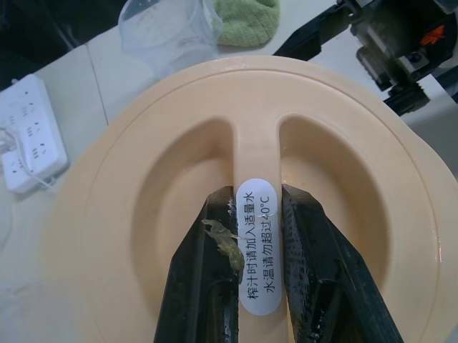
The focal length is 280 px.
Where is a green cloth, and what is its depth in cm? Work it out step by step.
Pixel: (250, 21)
Endpoints: (223, 23), (278, 23)
Span in the image = 278 - 223 = 55 px
Actual span ≈ 7.1 cm
Depth = focal length · actual span / span in the image = 280 · 7.1 / 55 = 36.1 cm
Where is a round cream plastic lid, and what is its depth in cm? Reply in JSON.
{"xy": [227, 121], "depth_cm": 10.4}
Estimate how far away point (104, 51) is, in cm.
43.2
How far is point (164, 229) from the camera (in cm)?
11.4
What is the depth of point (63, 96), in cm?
42.8
